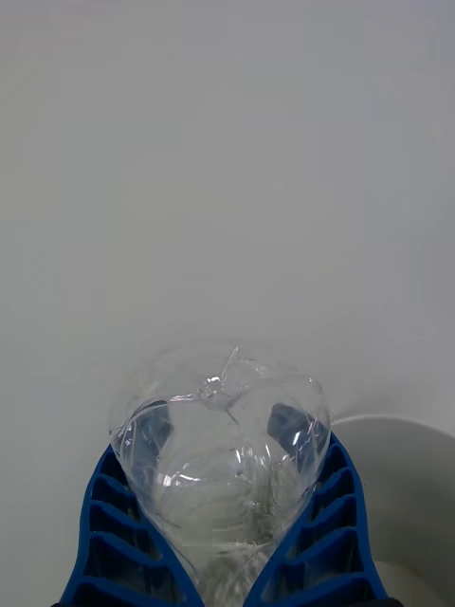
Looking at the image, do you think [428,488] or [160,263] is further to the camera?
[428,488]

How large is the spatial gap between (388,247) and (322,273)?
84 millimetres

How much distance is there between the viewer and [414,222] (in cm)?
40.8

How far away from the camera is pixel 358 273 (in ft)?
1.294

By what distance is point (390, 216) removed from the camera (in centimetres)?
39.5

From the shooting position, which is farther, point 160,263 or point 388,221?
point 388,221

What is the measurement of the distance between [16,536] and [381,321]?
401mm

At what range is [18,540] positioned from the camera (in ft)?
0.976

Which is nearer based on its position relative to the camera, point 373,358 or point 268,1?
point 268,1

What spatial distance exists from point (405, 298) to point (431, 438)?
0.508ft

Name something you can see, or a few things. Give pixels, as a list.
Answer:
- clear bottle [223,455]

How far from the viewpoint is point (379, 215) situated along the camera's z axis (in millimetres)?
391

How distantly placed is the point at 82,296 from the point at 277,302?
0.587 ft

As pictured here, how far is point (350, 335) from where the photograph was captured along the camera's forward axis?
40.5 centimetres

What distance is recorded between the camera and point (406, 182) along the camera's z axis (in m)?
0.395

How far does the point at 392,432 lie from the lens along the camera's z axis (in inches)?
16.10

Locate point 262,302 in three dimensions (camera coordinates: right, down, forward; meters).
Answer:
(0.035, -0.003, 0.361)

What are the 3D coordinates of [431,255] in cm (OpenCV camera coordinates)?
(24.0, -5.8, 43.1)
